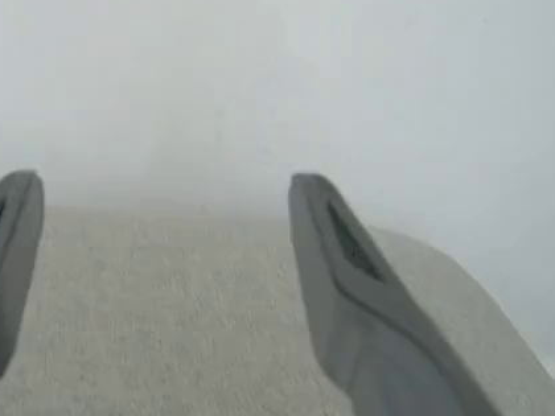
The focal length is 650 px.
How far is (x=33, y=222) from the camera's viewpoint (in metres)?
0.098

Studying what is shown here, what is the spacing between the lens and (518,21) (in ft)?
1.779

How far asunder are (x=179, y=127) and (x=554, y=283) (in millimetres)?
452

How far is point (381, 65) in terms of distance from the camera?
1.778 feet

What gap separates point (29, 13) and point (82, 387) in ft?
0.903

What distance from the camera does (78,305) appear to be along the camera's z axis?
359 mm

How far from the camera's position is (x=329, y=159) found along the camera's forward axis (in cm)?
59.4

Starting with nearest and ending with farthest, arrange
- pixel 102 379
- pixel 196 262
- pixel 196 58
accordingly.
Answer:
pixel 102 379 → pixel 196 262 → pixel 196 58

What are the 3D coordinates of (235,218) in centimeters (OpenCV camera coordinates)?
(-4.0, 0.9, 61.5)

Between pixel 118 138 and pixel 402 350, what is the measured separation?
1.580ft

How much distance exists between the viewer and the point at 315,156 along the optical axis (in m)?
0.589

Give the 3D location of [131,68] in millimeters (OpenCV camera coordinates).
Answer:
(-114, -109, 494)

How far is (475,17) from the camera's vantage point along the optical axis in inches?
20.93

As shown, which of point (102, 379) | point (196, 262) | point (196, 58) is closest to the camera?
point (102, 379)

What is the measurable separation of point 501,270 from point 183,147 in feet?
1.214

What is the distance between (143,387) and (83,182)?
270mm

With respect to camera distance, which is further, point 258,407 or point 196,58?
point 196,58

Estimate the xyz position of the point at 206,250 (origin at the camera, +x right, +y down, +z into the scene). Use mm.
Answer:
(-47, 27, 435)

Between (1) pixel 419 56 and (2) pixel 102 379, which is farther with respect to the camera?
(1) pixel 419 56

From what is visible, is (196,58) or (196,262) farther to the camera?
(196,58)

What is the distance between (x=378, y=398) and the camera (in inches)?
3.10

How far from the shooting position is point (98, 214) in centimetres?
43.7

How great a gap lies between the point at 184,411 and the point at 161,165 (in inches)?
10.81
